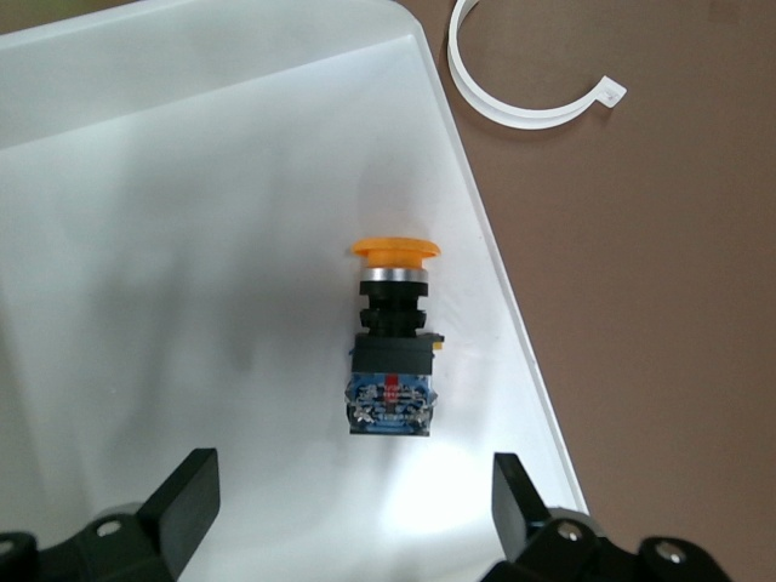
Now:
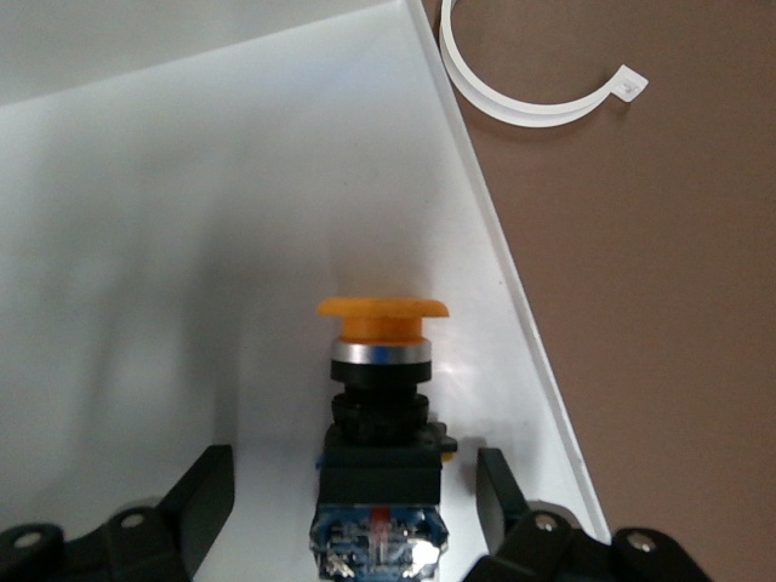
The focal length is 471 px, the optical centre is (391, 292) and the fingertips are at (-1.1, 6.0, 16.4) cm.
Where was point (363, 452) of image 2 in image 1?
[381, 340]
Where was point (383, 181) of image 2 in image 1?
[396, 165]
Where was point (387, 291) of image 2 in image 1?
[398, 235]
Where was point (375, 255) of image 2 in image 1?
[390, 215]
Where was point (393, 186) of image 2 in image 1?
[403, 168]
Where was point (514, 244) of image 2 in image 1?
[496, 216]
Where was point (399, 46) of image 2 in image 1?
[409, 69]
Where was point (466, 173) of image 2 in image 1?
[456, 159]
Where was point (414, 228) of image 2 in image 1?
[418, 198]
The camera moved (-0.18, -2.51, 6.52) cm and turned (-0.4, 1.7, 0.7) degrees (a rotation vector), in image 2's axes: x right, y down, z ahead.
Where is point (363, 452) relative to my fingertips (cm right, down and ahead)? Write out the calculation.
Same point in image 1: (381, 340)
Lens distortion: small
Without the rotation = (381, 340) rotated by (0.4, -1.7, -0.7) degrees = (368, 337)
Parallax in y = 337 − 452 = -115 px
Pixels from centre = 337 − 292 = 45 px
Depth = (focal length × move down − pixels from centre × move ahead) ÷ parallax = (471 × (-2.51) − 45 × 6.52) ÷ (-115) = (-1182.21 − 293.4) ÷ (-115) = -1475.61 ÷ (-115) = 12.8 cm
Right of the camera = (x − centre x) × depth ÷ focal length = (363 − 391) × 12.8 ÷ 471 = -0.8 cm
Down from the camera = (y − centre y) × depth ÷ focal length = (452 − 292) × 12.8 ÷ 471 = 4.3 cm
Offset = (right, down, depth) − fingertips = (-0.8, 4.3, 12.8) − (-1.1, 6.0, 16.4) = (0.3, -1.7, -3.6) cm
Would the fingertips close on that exact spot? no
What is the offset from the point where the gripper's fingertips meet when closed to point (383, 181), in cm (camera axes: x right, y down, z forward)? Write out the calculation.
Same point in image 1: (396, 165)
Lens distortion: small
Without the rotation = (396, 165) rotated by (0.4, -1.7, -0.7) degrees = (380, 161)
Parallax in y = 161 − 181 = -20 px
Pixels from centre = 161 − 292 = -131 px
Depth = (focal length × move down − pixels from centre × move ahead) ÷ parallax = (471 × (-2.51) − (-131) × 6.52) ÷ (-20) = (-1182.21 − (-854.12)) ÷ (-20) = -328.09 ÷ (-20) = 16.4 cm
Right of the camera = (x − centre x) × depth ÷ focal length = (383 − 391) × 16.4 ÷ 471 = -0.3 cm
Down from the camera = (y − centre y) × depth ÷ focal length = (181 − 292) × 16.4 ÷ 471 = -3.9 cm
Offset = (right, down, depth) − fingertips = (-0.3, -3.9, 16.4) − (-1.1, 6.0, 16.4) = (0.8, -9.9, 0.0) cm
Would the fingertips close on that exact spot? no
